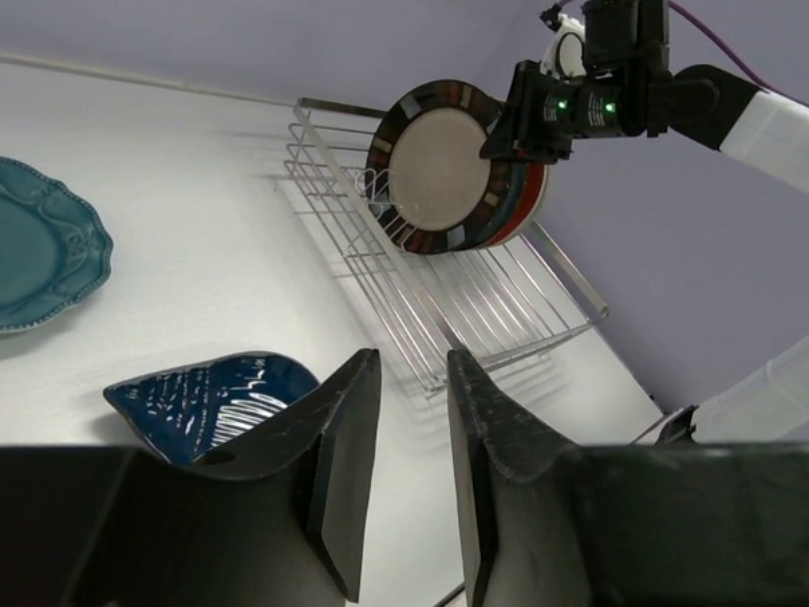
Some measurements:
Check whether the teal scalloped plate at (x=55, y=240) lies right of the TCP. No
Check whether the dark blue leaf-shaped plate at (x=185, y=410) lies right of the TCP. No
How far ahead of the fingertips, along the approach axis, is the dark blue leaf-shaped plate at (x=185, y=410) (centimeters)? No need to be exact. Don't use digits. Ten centimetres
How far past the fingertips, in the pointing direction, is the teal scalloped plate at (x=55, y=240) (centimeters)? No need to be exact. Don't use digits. Twenty-four centimetres
